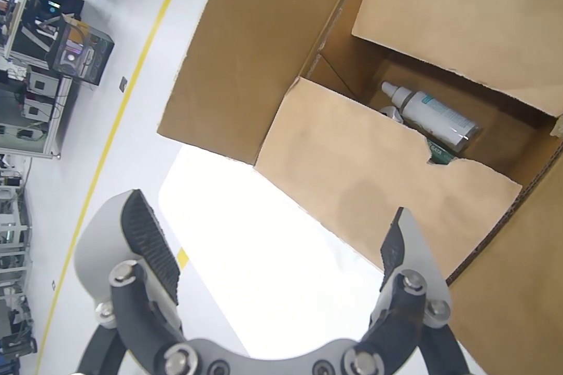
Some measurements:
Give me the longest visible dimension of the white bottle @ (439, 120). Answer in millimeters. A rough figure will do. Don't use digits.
one hundred forty-three millimetres
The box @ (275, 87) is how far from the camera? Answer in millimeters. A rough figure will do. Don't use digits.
two hundred eighty-one millimetres
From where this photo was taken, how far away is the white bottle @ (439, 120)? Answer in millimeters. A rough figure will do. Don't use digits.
three hundred twelve millimetres
